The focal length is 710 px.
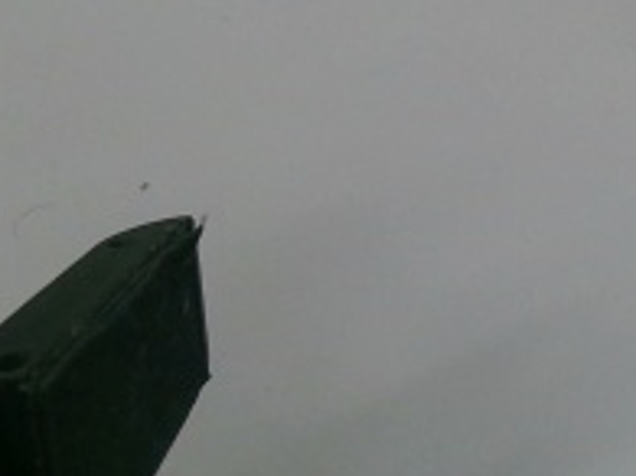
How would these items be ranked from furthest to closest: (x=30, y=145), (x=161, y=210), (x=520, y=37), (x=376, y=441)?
(x=520, y=37) > (x=30, y=145) > (x=161, y=210) > (x=376, y=441)

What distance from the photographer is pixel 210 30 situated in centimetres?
29.0

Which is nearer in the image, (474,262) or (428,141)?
(474,262)

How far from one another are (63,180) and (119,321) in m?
0.177

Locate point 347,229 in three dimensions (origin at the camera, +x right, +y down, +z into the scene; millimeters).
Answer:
(10, -3, 221)

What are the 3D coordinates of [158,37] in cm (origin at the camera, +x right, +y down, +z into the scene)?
(-6.2, -8.0, 28.9)

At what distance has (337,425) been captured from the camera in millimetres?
181

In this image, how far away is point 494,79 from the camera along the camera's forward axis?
0.262m

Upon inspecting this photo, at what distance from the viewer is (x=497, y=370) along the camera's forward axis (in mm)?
187

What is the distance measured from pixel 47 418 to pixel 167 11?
260 mm

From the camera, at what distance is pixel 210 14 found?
0.298 meters

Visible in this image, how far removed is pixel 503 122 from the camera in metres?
0.247

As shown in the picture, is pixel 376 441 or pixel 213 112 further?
pixel 213 112

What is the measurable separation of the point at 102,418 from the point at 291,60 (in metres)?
0.219

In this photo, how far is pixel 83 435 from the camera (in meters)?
0.072

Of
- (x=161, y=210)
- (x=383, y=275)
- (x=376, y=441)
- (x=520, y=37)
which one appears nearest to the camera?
(x=376, y=441)

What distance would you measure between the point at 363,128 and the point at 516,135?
0.178 ft

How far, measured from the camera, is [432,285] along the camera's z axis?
20.6 cm

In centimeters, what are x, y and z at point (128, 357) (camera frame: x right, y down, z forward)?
(-2.0, 1.3, 8.1)

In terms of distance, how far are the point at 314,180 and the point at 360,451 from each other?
93 mm

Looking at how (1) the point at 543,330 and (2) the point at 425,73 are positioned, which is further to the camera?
(2) the point at 425,73

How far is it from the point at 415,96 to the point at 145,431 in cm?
19.8

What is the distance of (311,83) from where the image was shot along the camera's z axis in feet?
0.875
